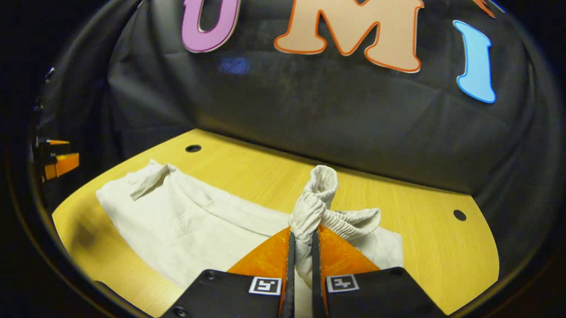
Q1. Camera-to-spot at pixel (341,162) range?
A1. About 56.5 cm

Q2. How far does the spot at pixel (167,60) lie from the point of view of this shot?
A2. About 50.4 cm

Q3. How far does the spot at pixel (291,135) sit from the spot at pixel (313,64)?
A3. About 25.6 cm

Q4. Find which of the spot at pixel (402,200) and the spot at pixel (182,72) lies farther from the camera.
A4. The spot at pixel (182,72)

